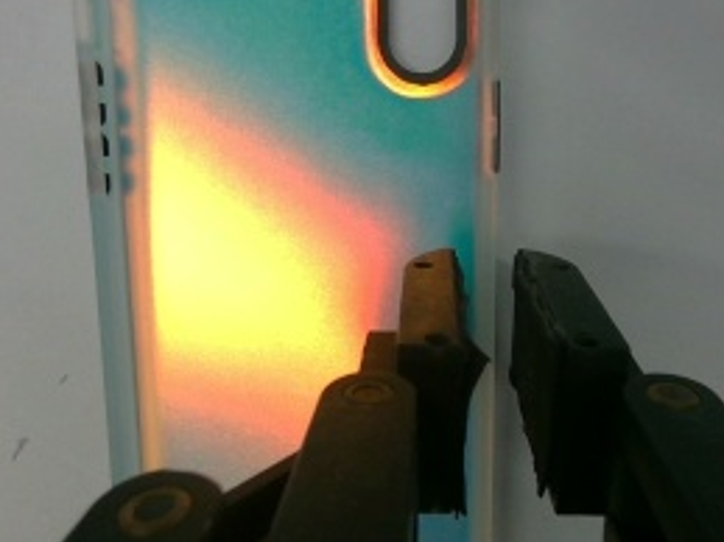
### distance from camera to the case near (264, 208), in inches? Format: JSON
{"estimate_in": 4.7}

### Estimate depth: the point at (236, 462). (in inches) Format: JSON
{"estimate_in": 5.1}

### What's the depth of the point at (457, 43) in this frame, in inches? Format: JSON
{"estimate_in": 4.2}

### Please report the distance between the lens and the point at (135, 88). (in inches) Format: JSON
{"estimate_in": 4.7}

